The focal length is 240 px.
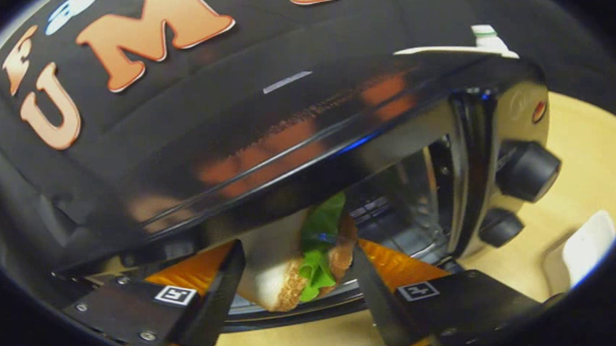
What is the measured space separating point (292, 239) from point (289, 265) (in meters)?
0.020

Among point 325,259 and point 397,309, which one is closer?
point 397,309

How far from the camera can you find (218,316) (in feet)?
0.261

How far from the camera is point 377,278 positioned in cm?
9.1

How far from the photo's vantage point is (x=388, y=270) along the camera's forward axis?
0.308 ft

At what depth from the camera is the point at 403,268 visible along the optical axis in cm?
9.4

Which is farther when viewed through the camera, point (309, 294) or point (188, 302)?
point (309, 294)

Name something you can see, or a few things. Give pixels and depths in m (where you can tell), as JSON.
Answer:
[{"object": "brown filling", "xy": [343, 256], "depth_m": 0.143}, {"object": "light wooden tabletop", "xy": [587, 146]}, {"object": "glossy black toaster oven", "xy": [334, 130]}]

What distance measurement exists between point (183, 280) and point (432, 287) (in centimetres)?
10.2

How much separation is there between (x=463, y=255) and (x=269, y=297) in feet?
0.479

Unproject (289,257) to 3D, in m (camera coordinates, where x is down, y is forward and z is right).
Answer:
(0.060, 0.138, -0.011)

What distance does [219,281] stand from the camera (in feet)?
0.294

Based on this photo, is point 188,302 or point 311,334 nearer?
point 188,302

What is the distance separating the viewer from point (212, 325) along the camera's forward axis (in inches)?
2.83

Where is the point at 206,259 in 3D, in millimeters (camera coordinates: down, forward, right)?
(52, 107, -51)

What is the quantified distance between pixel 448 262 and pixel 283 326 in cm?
15.9

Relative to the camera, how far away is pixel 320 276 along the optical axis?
0.138 m

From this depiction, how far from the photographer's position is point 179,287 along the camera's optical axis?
71mm
